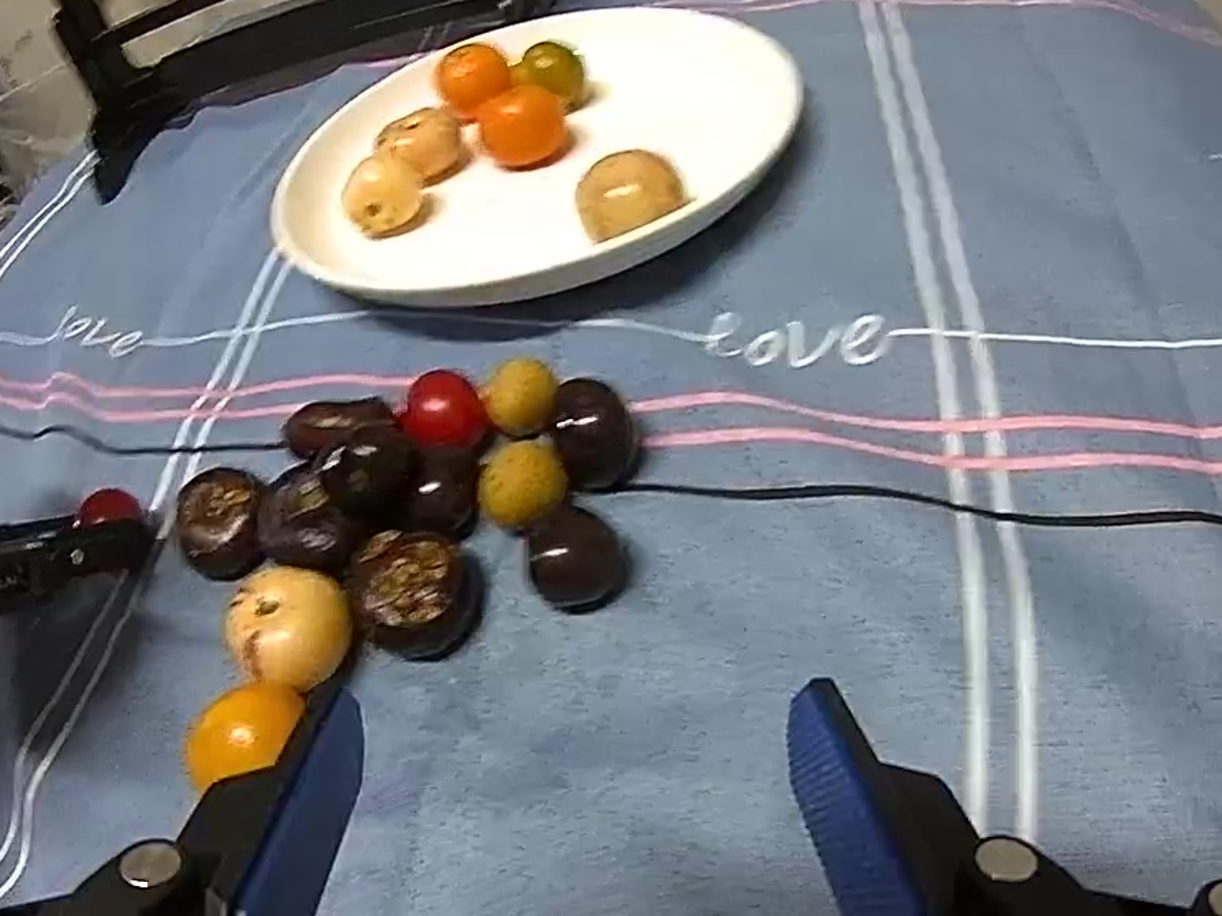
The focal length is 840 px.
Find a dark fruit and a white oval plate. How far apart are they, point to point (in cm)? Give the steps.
Dark fruit: at (594, 433), depth ~ 25.9 cm
White oval plate: at (709, 93), depth ~ 38.4 cm
Difference across the image ~ 18.9 cm
Depth difference = 38.4 - 25.9 = 12.5 cm
Total distance = sqrt(difference across the image**2 + depth difference**2) = sqrt(18.9**2 + 12.5**2) = 22.7 cm
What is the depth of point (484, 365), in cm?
32.3
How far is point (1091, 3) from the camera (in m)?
0.372
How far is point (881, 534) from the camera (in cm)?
23.1
